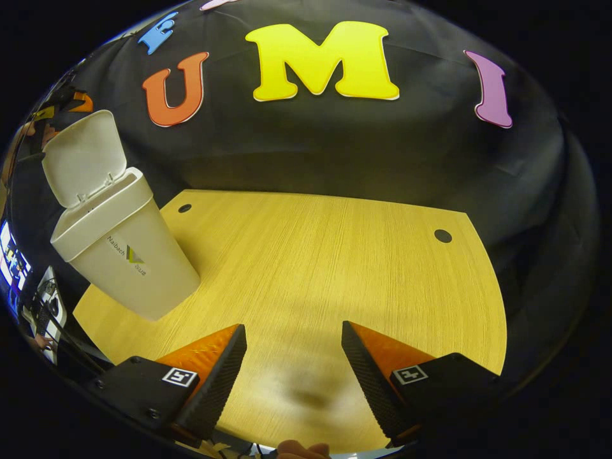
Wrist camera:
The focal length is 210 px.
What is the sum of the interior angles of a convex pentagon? The interior angles of a convex pentagon sum to 540 degrees.
how much deeper in the frame is the point at <332, 254> than the garbage bin at <129, 254>
Report lengths in inches. 8.9 inches
Less than 50 inches from the camera: is that where pixel <193, 189> is? Write 1 for yes and 0 for no. 1
For this image, determine the depth of pixel <255, 296>. Report lengths in inches. 14.4 inches
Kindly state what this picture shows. The picture shows a gripper facing a wooden tabletop that holds a pale bin, with colourful letters on a black backdrop behind it.
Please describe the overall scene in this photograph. A wide-angle view shows a light wooden surface with a pale, open-lidded bin standing on its left side. Behind it hangs a dark, fabric-like backdrop decorated with large colourful letters, including a yellow M. Two black and orange gripper fingers bearing square printed markers extend into the view from the bottom.
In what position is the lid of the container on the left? The lid is open.
Range to pixel <347, 255>, in inches? 17.4 inches
